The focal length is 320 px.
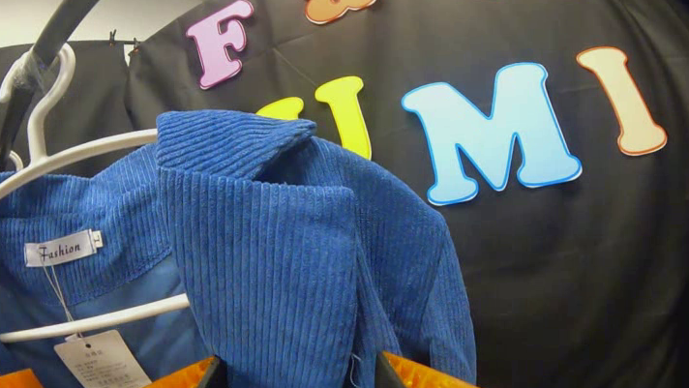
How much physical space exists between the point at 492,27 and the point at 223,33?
86.5 centimetres

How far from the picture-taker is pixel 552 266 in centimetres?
59.9

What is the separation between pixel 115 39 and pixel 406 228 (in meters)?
1.679

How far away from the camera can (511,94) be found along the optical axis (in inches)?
24.26

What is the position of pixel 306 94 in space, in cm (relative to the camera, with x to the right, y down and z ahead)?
(-10.2, -33.3, 86.0)

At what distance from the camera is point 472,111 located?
0.665 meters

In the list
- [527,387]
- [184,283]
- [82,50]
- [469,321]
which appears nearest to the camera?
[184,283]

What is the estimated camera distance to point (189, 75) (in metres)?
0.980

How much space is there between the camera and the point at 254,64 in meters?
0.904

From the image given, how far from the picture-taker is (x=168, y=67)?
3.247ft

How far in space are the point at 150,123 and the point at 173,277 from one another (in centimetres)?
109.5

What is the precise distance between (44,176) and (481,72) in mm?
804

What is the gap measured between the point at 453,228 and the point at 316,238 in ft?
2.129

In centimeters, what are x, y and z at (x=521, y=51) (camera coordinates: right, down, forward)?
(44.6, -39.8, 59.2)

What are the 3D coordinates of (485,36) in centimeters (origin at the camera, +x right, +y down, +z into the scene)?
(36.9, -45.0, 62.5)

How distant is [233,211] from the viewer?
0.107 meters

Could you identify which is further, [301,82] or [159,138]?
[301,82]

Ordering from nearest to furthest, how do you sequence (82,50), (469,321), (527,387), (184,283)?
(184,283)
(469,321)
(527,387)
(82,50)

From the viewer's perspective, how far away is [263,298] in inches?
4.29

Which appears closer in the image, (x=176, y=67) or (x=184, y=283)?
(x=184, y=283)

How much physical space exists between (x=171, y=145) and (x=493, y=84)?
0.736m

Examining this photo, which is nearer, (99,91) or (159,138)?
(159,138)

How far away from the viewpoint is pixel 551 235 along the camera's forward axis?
604 millimetres
